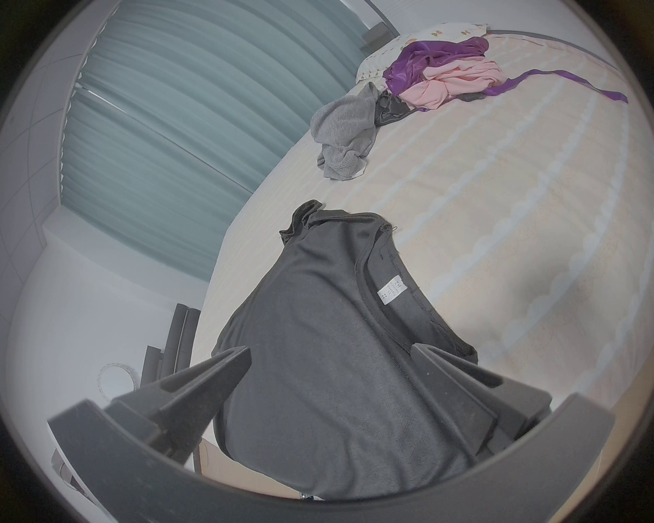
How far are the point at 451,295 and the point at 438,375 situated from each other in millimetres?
107

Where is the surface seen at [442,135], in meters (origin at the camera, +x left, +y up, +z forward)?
(-0.190, 0.207, 0.217)

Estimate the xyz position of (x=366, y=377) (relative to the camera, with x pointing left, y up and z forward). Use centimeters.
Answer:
(-4.1, -11.9, 16.1)

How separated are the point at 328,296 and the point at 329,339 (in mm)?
59

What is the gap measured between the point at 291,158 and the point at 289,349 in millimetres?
911

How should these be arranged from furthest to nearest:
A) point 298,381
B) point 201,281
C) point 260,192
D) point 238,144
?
point 201,281, point 238,144, point 260,192, point 298,381

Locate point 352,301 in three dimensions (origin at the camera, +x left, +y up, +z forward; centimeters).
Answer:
(-3.2, -5.0, 21.5)

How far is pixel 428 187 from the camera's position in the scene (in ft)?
0.67

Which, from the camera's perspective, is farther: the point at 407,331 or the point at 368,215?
the point at 368,215

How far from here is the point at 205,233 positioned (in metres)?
1.75

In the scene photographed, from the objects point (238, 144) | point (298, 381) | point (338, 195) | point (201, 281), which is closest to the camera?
point (298, 381)

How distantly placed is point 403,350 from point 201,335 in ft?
2.97

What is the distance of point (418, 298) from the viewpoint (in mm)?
164

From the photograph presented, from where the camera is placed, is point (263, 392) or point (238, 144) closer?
point (263, 392)

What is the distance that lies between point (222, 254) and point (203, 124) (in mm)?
1086

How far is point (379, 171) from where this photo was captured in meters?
0.29

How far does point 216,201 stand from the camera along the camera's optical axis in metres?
1.52

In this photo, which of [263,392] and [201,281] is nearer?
[263,392]

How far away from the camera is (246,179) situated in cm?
143.8

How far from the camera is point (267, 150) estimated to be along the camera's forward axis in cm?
129.4

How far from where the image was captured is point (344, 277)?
23.6cm

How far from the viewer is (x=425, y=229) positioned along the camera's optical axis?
0.618ft

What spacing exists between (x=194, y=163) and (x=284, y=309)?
169.9 cm
